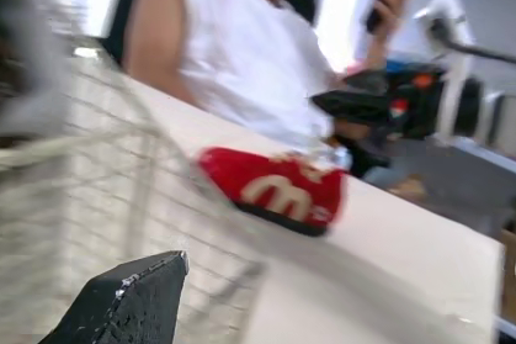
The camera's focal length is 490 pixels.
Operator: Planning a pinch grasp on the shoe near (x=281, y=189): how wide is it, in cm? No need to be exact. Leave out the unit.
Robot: 6
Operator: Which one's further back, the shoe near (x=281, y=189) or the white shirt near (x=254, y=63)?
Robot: white shirt
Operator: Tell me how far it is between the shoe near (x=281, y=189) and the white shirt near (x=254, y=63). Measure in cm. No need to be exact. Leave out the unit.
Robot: 60
